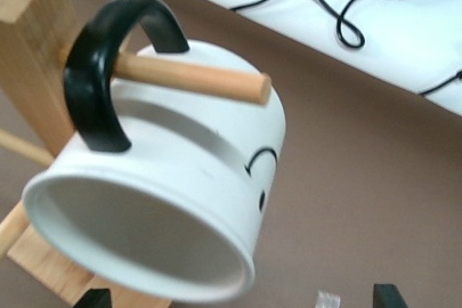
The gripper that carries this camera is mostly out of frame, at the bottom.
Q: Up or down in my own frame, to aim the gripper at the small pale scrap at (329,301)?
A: down
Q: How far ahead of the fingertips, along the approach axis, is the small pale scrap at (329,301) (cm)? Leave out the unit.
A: 25.3
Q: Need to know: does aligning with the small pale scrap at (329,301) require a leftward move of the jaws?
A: No
